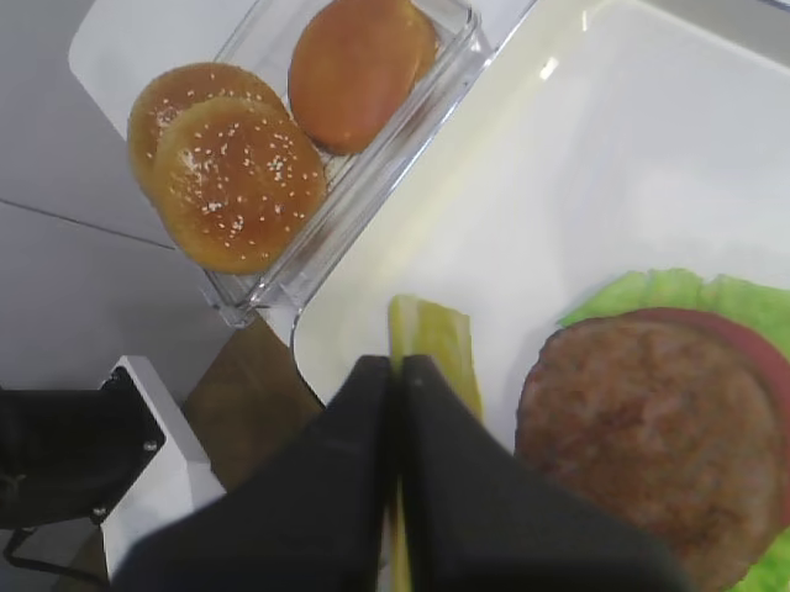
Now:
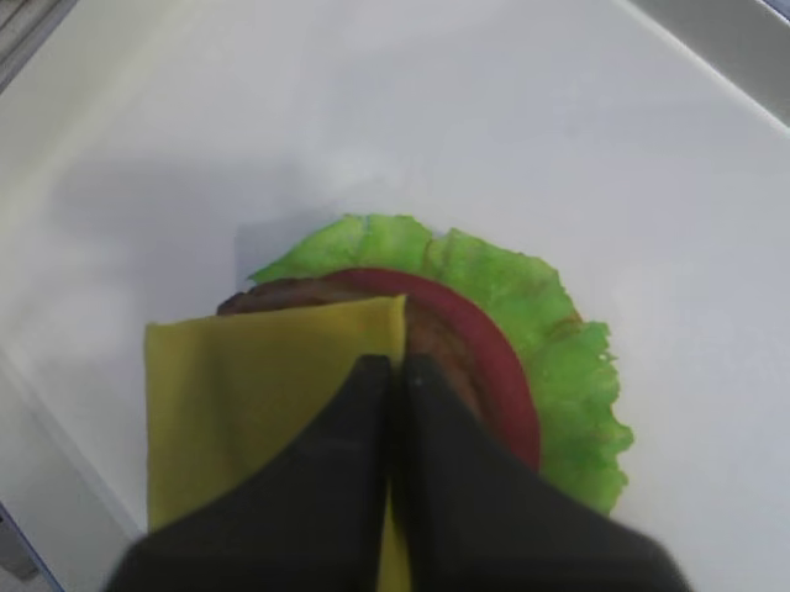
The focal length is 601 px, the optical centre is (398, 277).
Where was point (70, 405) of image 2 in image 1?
hidden
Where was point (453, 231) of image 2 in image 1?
[721, 276]
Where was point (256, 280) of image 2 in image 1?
[562, 324]
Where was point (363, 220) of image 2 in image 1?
[644, 274]
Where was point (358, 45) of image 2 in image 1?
[619, 151]
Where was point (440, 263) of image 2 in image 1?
[712, 300]
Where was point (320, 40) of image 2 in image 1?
[589, 151]
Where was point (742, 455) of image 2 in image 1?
out of view
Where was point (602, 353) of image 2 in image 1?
out of view
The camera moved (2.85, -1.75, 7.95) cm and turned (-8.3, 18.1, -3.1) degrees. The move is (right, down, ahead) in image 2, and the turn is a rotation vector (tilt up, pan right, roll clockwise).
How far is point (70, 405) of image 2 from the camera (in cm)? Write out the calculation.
Same point in image 1: hidden, so can't triangulate
Estimated depth: about 21.2 cm
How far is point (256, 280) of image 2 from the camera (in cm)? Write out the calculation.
Same point in image 1: (562, 324)
Lens distortion: small
With the camera's turn undone = (562, 324) rotated by (8.3, -18.1, 3.1) degrees = (368, 239)
Shift in x = 368 - 256 = 112 px
Pixels from centre = 368 - 398 = -30 px
Depth = (focal length * move right - pixels from centre * move ahead) / shift = (601 * 2.85 - (-30) * 7.95) / 112 = (1712.85 - (-238.5)) / 112 = 1951.35 / 112 = 17.4 cm
